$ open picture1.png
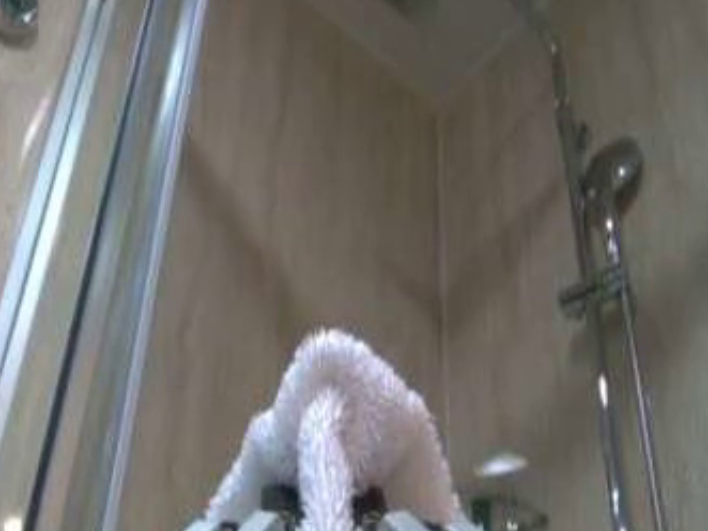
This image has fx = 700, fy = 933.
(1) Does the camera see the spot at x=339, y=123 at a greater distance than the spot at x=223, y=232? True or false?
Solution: true
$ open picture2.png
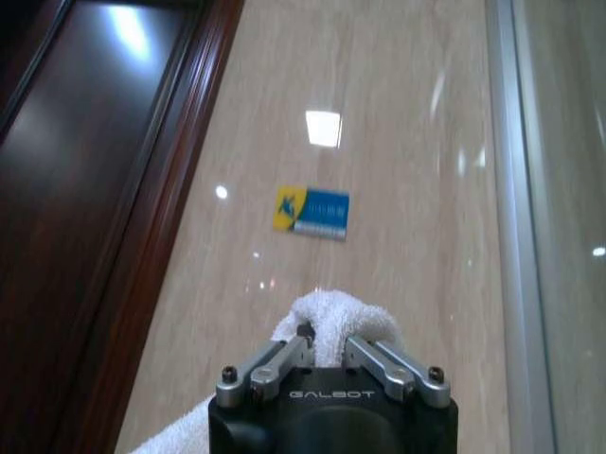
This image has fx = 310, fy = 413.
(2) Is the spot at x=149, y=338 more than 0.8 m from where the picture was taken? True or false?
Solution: false
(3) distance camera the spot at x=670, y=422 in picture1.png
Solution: about 1.08 m
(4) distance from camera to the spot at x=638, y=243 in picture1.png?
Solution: about 1.23 m
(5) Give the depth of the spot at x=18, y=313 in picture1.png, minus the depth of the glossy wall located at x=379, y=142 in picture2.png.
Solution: 0.34 m
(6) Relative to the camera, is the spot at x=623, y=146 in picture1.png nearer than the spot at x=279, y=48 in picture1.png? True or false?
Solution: true
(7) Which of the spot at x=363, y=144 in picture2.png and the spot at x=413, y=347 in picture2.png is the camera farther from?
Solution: the spot at x=363, y=144 in picture2.png
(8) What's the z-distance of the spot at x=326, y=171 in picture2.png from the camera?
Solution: about 0.55 m
